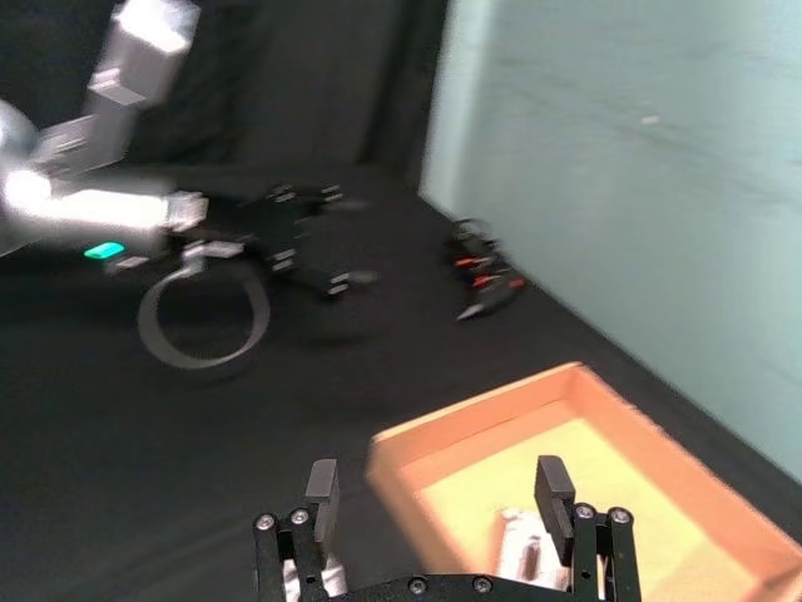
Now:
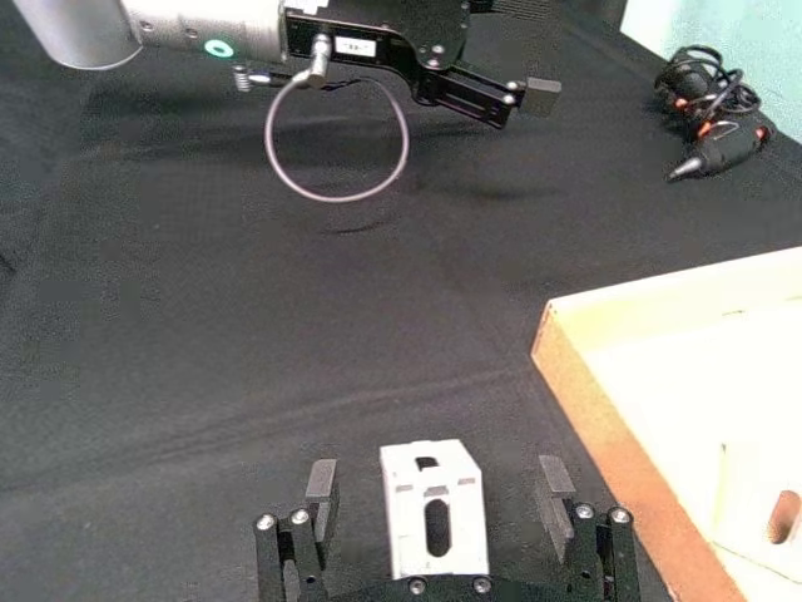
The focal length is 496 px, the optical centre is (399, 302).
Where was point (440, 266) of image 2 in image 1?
[294, 408]
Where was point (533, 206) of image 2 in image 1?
[363, 350]
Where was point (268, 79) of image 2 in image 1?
[140, 263]
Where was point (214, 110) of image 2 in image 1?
[75, 274]
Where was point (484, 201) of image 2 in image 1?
[325, 348]
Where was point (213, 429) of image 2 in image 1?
[110, 580]
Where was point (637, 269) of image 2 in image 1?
[440, 394]
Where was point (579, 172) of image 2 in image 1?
[395, 318]
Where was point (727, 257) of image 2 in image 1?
[499, 379]
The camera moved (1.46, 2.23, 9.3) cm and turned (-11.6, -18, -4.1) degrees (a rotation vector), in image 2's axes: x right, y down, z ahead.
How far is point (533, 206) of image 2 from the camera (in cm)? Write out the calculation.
In image 1: (363, 350)
Lens distortion: small
Without the rotation = (363, 350) rotated by (11.6, 18, 4.1) degrees = (522, 251)
Shift in y = 251 - 206 = 45 px
Pixels from centre = 251 - 302 = -51 px
Depth = (focal length * move down - pixels from centre * move ahead) / shift = (496 * 2.23 - (-51) * 9.3) / 45 = (1106.08 - (-474.3)) / 45 = 1580.38 / 45 = 35.1 cm
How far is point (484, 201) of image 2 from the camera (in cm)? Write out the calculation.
In image 1: (325, 348)
Lens distortion: small
Without the rotation = (325, 348) rotated by (11.6, 18, 4.1) degrees = (483, 247)
Shift in y = 247 - 201 = 46 px
Pixels from centre = 247 - 302 = -55 px
Depth = (focal length * move down - pixels from centre * move ahead) / shift = (496 * 2.23 - (-55) * 9.3) / 46 = (1106.08 - (-511.5)) / 46 = 1617.58 / 46 = 35.2 cm
